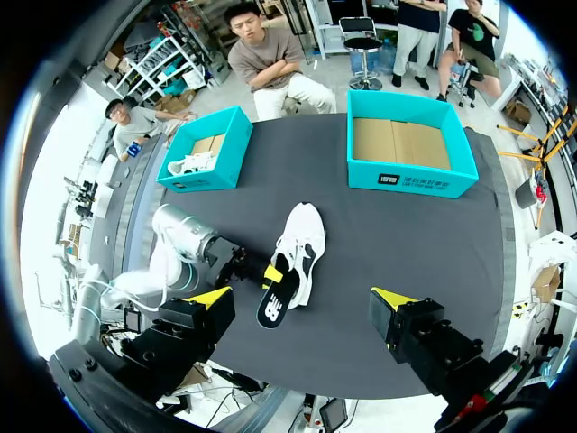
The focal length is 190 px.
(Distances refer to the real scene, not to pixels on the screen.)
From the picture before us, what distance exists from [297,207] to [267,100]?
1015 millimetres

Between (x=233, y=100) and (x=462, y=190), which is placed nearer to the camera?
(x=462, y=190)

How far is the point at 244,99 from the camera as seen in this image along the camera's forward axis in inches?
80.18

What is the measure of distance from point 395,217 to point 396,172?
137 mm

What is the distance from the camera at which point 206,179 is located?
596 mm

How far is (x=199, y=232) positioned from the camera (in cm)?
42.1

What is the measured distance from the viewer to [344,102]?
5.397 ft

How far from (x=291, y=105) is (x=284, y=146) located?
0.967 metres

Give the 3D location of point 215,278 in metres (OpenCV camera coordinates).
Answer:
(-0.187, 0.121, 0.367)

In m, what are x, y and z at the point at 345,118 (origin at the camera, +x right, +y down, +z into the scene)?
(0.161, -0.388, 0.624)

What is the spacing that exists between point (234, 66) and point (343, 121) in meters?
0.897

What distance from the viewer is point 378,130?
57.4cm

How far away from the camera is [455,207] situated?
1.476 feet

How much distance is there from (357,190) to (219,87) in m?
3.267

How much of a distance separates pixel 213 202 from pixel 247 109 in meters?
1.843

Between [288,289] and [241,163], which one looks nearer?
[288,289]

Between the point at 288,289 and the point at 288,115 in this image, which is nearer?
the point at 288,289

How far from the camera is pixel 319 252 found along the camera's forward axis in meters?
0.499

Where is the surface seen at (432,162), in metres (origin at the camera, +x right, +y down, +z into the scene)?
(0.429, -0.196, 0.500)

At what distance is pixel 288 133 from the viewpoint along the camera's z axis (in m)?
0.664

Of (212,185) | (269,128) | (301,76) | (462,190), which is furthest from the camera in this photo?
(301,76)

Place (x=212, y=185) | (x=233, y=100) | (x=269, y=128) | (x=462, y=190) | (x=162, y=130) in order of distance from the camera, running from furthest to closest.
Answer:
1. (x=233, y=100)
2. (x=162, y=130)
3. (x=269, y=128)
4. (x=212, y=185)
5. (x=462, y=190)

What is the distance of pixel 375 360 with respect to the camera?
400 mm
